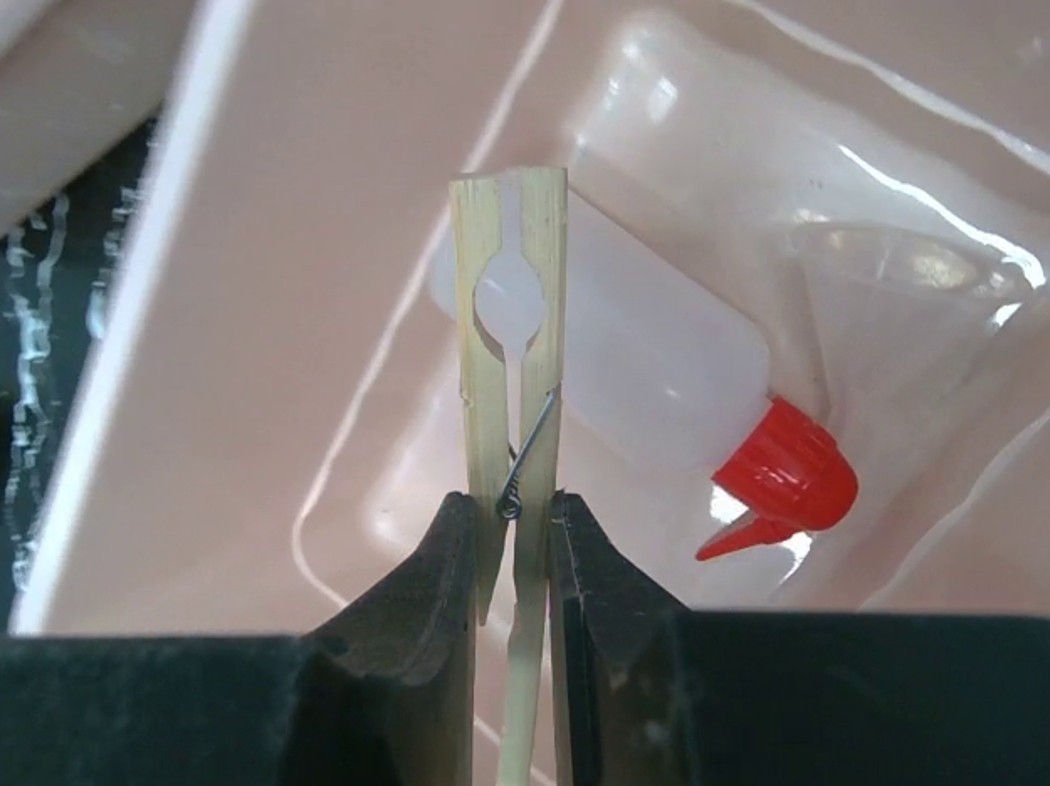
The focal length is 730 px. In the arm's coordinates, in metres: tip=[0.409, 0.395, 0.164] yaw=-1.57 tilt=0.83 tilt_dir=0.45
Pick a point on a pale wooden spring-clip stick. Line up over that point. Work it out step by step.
Pale wooden spring-clip stick: at (508, 336)
Going straight down, the gripper lands at: (622, 429)
Error right in the picture ≈ 0.009 m, ignoring height (the point only appears left of the landing spot because of the viewpoint)
Error up in the picture ≈ 0.033 m
Picture right, in the arm's axes = (cos(yaw), sin(yaw)) = (cos(-1.57), sin(-1.57)) = (0.001, -1.000)
Picture up, in the arm's axes = (-sin(yaw), cos(yaw)) = (1.000, 0.001)
Move = error right × picture right + error up × picture up = 0.009 × (0.001, -1.000) + 0.033 × (1.000, 0.001) = (0.033, -0.009) m
Target = tip + move = (0.409, 0.395) + (0.033, -0.009) = (0.442, 0.386) m
Distance to move = √(0.033² + (-0.009)²) = 0.034 m
Lined up before the move (within 0.02 m)? 0.034 ≥ 0.02, so no
